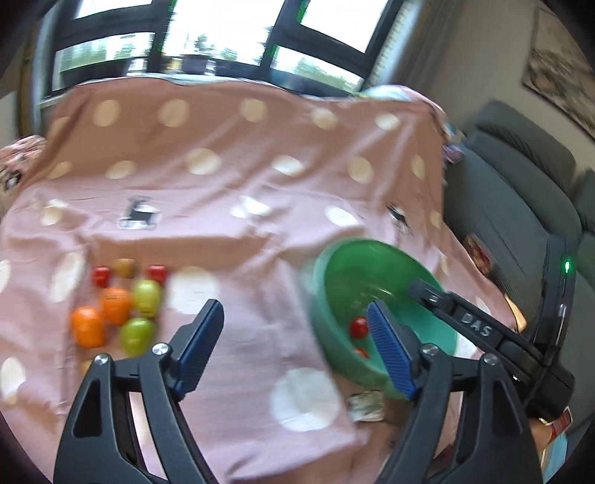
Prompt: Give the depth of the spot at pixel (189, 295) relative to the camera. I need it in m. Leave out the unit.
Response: 0.248

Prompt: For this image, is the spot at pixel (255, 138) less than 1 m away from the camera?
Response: yes

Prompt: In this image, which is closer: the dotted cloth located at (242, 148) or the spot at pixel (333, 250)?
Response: spot at pixel (333, 250)

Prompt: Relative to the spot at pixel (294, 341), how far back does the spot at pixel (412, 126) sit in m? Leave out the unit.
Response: 0.318

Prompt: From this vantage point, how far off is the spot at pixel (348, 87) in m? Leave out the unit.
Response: 1.203

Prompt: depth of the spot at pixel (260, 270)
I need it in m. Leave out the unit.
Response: 0.280

